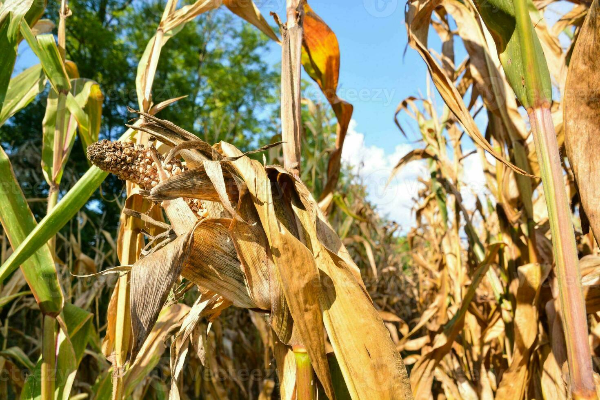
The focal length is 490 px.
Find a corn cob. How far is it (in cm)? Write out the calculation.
Position in the image: (136, 165)
Opposite edges: (89, 145), (203, 203)
Size in pixels = √((203 − 89)² + (203 − 145)²) = 128 px
Actual size ≈ 13.8 cm
Depth = focal length × actual size / size in pixels = 490 × 13.8 / 128 = 52.8 cm
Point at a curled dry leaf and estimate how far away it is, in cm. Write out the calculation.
Position in the image: (154, 285)
Opposite edges: (130, 358), (192, 230)
Size in pixels = √((192 − 130)² + (358 − 230)²) = 142 px
Actual size ≈ 13.4 cm
Depth = focal length × actual size / size in pixels = 490 × 13.4 / 142 = 46.2 cm
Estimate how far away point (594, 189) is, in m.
0.507
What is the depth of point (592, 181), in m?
0.508
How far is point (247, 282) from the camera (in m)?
0.495
